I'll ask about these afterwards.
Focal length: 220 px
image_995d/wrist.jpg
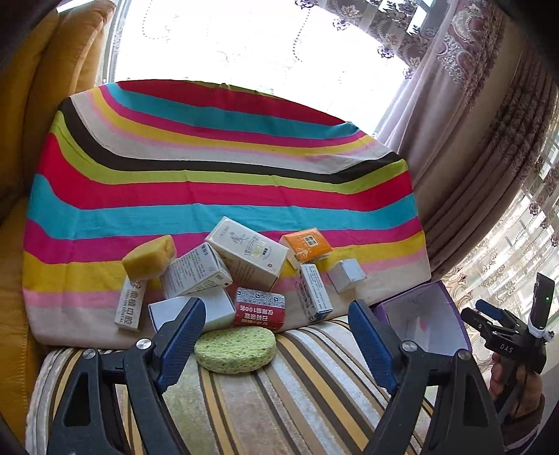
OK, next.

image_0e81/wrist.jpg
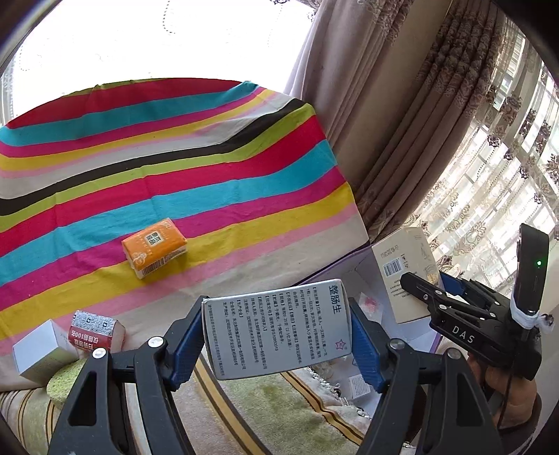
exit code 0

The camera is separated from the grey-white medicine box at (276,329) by 8.9 cm.
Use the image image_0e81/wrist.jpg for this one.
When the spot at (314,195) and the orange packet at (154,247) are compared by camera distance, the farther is the spot at (314,195).
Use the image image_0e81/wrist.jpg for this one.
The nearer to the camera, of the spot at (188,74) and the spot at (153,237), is the spot at (153,237).
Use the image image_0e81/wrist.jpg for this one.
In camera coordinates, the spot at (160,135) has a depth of 44.7 cm.
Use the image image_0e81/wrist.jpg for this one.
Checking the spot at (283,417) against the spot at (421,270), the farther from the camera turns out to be the spot at (421,270).
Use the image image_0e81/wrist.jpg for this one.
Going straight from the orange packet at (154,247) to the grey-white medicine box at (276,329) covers 20.1 cm.
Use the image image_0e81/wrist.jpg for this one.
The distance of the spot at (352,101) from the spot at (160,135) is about 56.8 cm.
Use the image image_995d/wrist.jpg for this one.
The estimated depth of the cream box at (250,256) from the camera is 24.7 cm.
